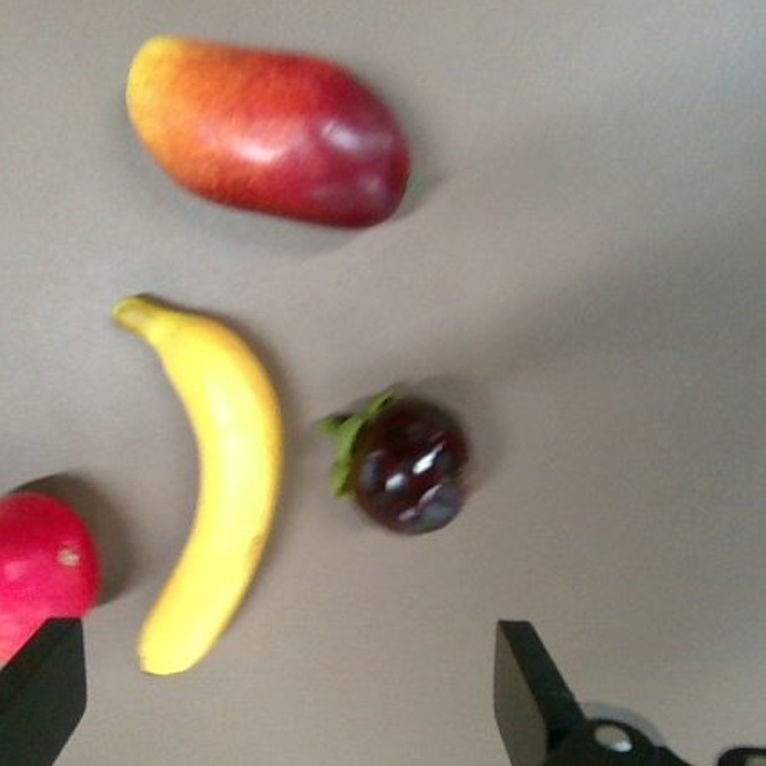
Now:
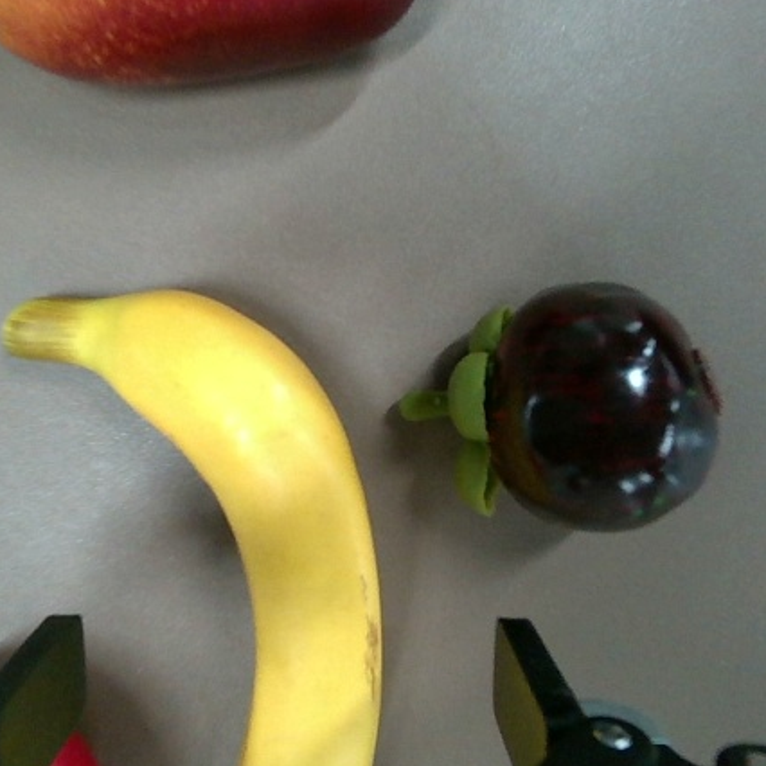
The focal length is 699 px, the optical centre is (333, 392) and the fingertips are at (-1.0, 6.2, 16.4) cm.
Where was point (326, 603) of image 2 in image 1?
[237, 517]
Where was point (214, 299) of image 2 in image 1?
[235, 331]
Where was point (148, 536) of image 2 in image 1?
[158, 442]
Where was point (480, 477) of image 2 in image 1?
[340, 480]
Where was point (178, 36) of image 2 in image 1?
[250, 201]
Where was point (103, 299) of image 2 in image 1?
[173, 311]
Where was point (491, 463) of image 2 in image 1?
[347, 476]
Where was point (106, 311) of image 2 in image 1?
[172, 323]
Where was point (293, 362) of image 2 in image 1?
[265, 385]
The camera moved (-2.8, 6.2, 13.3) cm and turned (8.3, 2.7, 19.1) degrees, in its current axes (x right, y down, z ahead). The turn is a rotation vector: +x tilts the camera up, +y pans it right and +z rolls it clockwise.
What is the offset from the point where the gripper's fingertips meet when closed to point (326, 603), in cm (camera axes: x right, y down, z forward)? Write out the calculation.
Same point in image 1: (237, 517)
Lens distortion: small
Without the rotation = (237, 517) rotated by (-8.3, -2.7, -19.1) degrees = (265, 656)
Disparity in x = 265 - 326 = -61 px
Pixels from centre = 265 - 333 = -68 px
Depth = (focal length * move right - pixels from centre * move ahead) / disparity = (699 * (-2.8) - (-68) * 13.3) / (-61) = (-1957.2 - (-904.4)) / (-61) = -1052.8 / (-61) = 17.3 cm
Right of the camera = (x - centre x) * depth / focal length = (326 - 333) * 17.3 / 699 = -0.2 cm
Down from the camera = (y - centre y) * depth / focal length = (603 - 392) * 17.3 / 699 = 5.2 cm
Offset = (right, down, depth) - fingertips = (-0.2, 5.2, 17.3) - (-1.0, 6.2, 16.4) = (0.8, -1.0, 0.9) cm
Is that point where the fingertips would close? maybe
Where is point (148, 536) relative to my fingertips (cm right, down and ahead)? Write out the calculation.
Same point in image 1: (158, 442)
Lens distortion: small
Without the rotation = (158, 442) rotated by (-8.3, -2.7, -19.1) degrees = (162, 608)
Disparity in y = 608 - 536 = 72 px
Pixels from centre = 608 - 392 = 216 px
Depth = (focal length * move down - pixels from centre * move ahead) / disparity = (699 * 6.2 - 216 * 13.3) / 72 = (4333.8 - 2872.8) / 72 = 1461 / 72 = 20.3 cm
Right of the camera = (x - centre x) * depth / focal length = (148 - 333) * 20.3 / 699 = -5.4 cm
Down from the camera = (y - centre y) * depth / focal length = (536 - 392) * 20.3 / 699 = 4.2 cm
Offset = (right, down, depth) - fingertips = (-5.4, 4.2, 20.3) - (-1.0, 6.2, 16.4) = (-4.4, -2.0, 3.9) cm
Is that point where the fingertips would close? no
